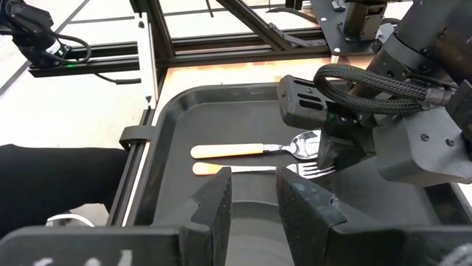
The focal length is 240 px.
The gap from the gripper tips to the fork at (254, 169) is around 19.5 cm.
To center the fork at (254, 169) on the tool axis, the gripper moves 1.5 cm right and 9.2 cm down.
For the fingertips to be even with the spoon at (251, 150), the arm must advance 19.2 cm.
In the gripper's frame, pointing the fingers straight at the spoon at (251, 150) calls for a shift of 1.1 cm right and 7.5 cm down.
